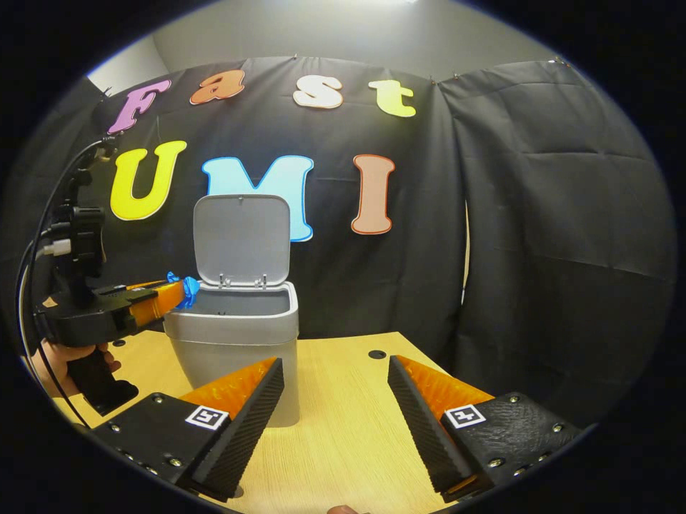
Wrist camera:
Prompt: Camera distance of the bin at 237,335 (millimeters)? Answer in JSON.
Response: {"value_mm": 240}

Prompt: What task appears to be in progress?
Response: Placing a blue item in a bin

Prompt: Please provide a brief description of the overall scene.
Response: A grey container with its lid raised stands on a pale wooden table in front of black curtains decorated with large colourful letters. On the left, a hand holds a black and orange gripper device with a crumpled blue item at its tip, by the container's opening. The two jaws of another gripper, each bearing a square black and white marker, extend into the foreground.

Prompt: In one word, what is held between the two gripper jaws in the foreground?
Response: Nothing

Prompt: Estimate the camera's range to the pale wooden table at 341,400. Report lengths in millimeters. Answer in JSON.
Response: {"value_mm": 388}

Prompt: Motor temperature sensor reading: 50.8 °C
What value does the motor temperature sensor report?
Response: 50.8 °C

